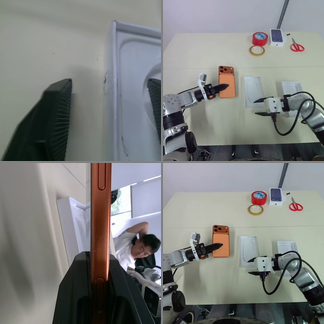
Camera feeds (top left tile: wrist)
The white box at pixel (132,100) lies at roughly ten centimetres from the camera.
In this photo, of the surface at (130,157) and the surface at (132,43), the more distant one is the surface at (132,43).
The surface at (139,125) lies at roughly nine centimetres from the camera.
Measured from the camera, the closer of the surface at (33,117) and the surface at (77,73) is the surface at (33,117).
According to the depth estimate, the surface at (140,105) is ten centimetres from the camera.
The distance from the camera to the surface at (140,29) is eleven centimetres.
